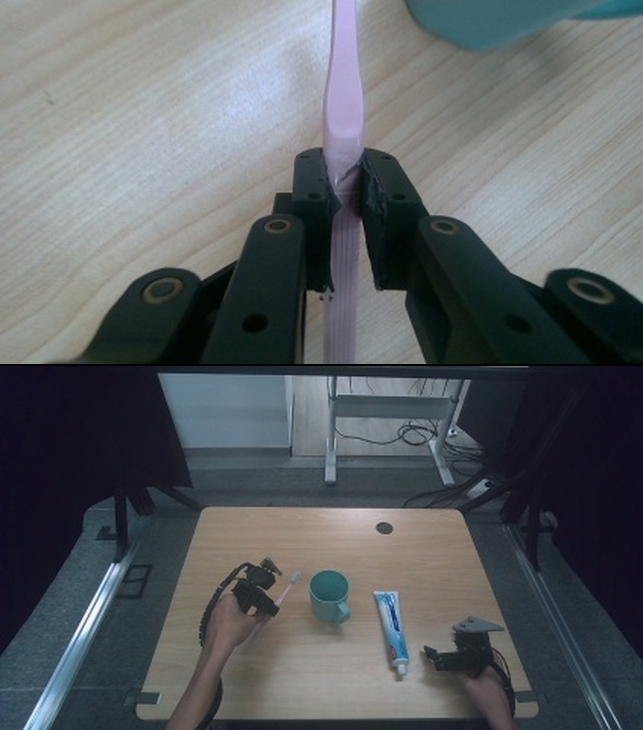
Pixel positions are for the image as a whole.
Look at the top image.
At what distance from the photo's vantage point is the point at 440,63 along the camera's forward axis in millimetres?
167

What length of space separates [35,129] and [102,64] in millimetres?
41

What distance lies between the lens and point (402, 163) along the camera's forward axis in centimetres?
16.7

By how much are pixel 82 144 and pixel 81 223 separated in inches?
1.41

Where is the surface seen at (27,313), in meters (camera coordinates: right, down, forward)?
(-0.132, 0.059, 0.147)

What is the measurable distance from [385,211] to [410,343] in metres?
0.123

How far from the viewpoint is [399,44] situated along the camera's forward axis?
164 mm

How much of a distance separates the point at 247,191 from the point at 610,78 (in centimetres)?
20.5

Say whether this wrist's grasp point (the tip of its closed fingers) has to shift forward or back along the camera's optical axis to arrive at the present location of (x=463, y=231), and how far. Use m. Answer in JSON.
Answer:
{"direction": "back", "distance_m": 0.038}

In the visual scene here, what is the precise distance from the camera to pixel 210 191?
0.155 meters

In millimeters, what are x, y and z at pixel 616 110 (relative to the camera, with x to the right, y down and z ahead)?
(164, -40, 181)

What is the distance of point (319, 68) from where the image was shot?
0.521 ft

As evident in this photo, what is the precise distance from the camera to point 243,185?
15.7cm

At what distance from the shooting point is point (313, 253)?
82mm

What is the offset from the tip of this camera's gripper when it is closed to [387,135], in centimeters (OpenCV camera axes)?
(2.3, -2.5, 5.3)

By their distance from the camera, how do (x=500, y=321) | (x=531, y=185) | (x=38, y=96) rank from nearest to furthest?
(x=500, y=321) < (x=38, y=96) < (x=531, y=185)

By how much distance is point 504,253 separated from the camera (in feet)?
0.578

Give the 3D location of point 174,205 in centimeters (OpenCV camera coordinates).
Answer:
(-6.9, 1.1, 15.3)

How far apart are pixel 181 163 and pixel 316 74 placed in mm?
76

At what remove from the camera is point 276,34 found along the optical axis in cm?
15.6

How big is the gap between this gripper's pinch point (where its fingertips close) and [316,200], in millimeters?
34

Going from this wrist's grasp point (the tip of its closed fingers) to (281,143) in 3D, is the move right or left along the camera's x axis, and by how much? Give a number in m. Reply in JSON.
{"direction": "left", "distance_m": 0.029}

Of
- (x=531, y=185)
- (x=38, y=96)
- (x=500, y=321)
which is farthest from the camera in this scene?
(x=531, y=185)

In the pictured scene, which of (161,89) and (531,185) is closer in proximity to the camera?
(161,89)

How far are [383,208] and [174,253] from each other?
115mm

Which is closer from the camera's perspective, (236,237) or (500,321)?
(500,321)

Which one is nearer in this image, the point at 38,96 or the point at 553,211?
the point at 38,96
